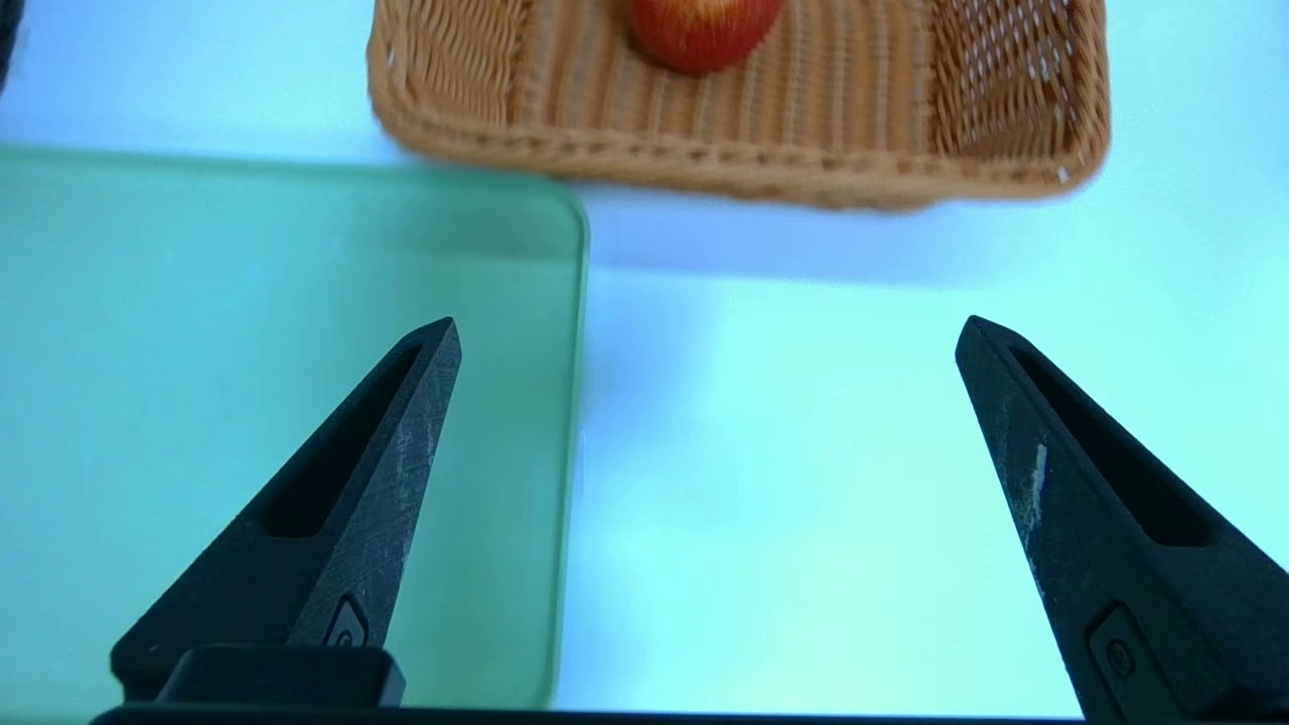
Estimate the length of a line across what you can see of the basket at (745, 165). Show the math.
Real size: about 29.2 cm
Opposite edges: (373, 105), (1109, 105)
Apparent size = 1109 - 373 = 736 px
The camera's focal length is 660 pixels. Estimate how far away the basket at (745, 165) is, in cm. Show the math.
Distance from the camera = focal length * real size / apparent size = 660 * 29.2 / 736 = 26.2 cm
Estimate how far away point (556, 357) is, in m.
0.317
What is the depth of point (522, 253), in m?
0.328
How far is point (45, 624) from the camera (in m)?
0.284
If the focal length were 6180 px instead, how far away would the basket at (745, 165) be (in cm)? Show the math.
Distance from the camera = focal length * real size / apparent size = 6180 * 29.2 / 736 = 245.2 cm
